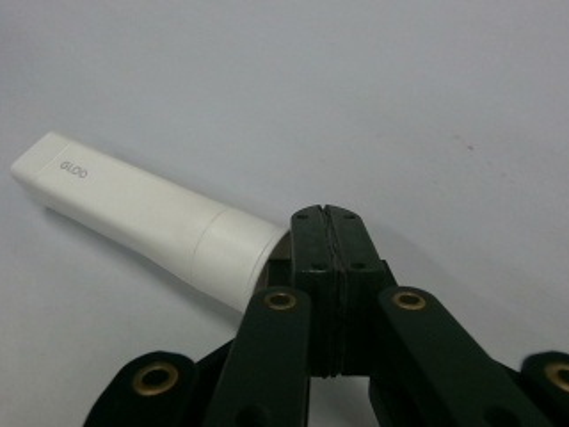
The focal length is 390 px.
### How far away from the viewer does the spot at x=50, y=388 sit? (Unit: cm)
10.1 cm.

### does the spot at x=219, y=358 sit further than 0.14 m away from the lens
no

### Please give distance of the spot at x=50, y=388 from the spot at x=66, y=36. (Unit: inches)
6.5 in

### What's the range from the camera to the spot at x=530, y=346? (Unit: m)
It's roughly 0.100 m from the lens.

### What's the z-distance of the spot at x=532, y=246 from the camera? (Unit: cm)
Its depth is about 11.5 cm.

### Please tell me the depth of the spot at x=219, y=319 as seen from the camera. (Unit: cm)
About 10.9 cm from the camera.

